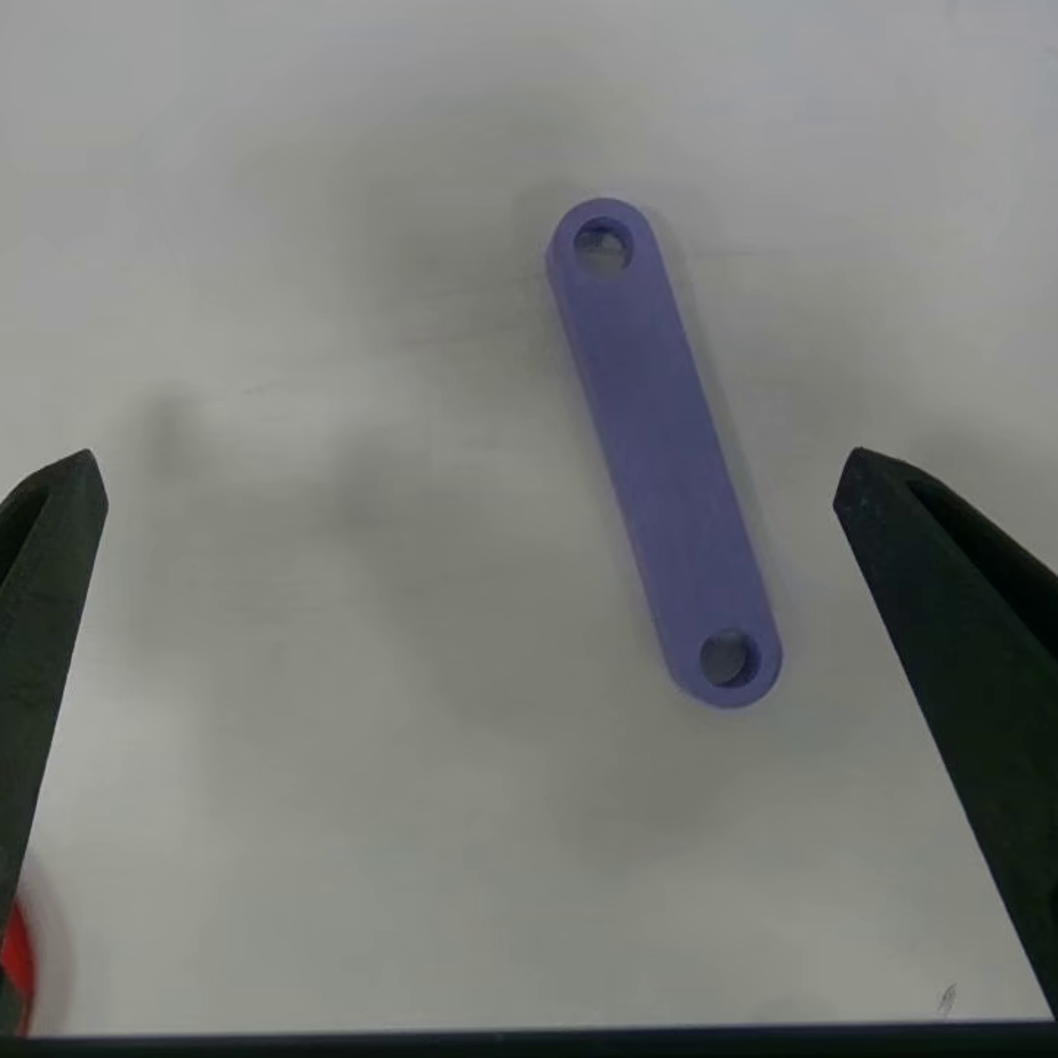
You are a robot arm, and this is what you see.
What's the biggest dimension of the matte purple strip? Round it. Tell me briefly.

It's about 0.09m long.

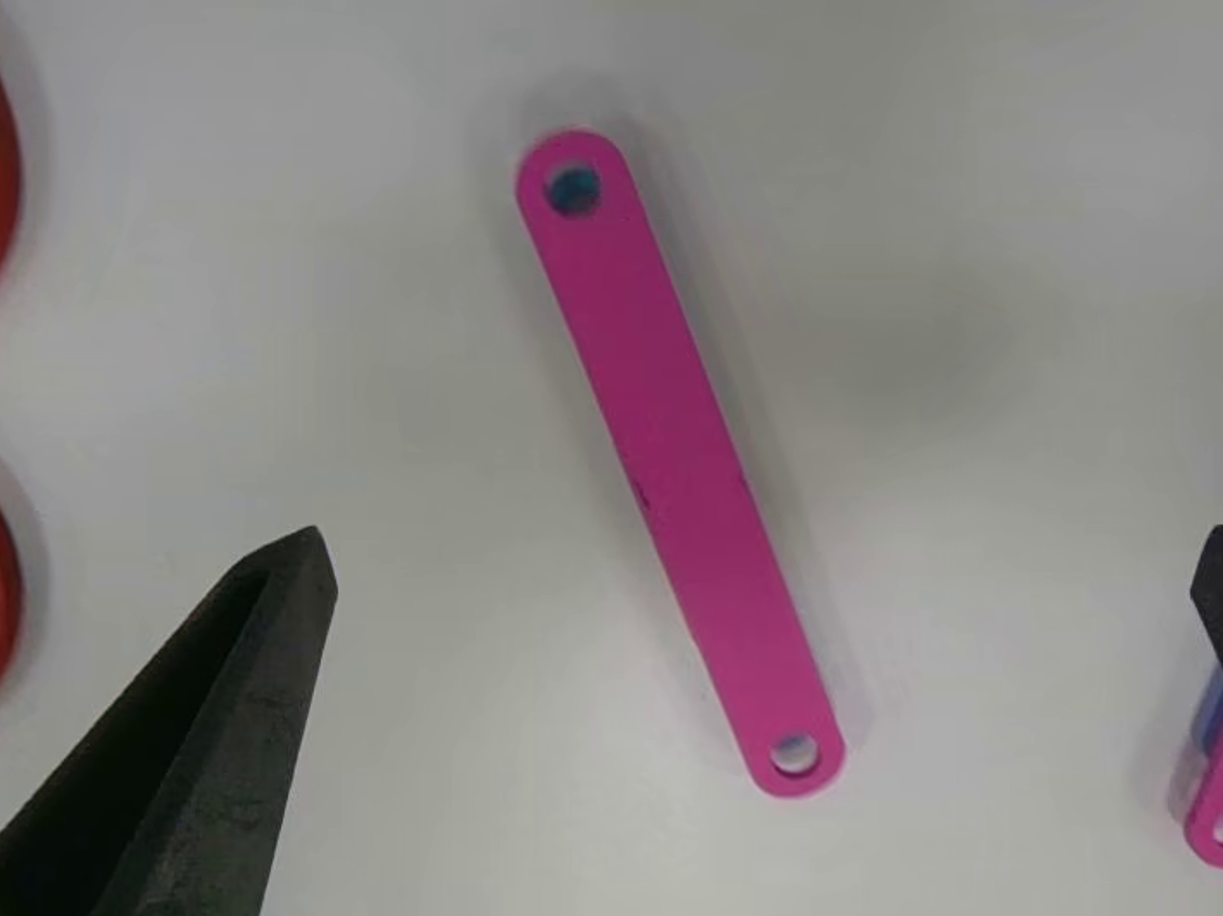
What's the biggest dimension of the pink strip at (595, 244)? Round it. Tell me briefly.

It's about 0.13m long.

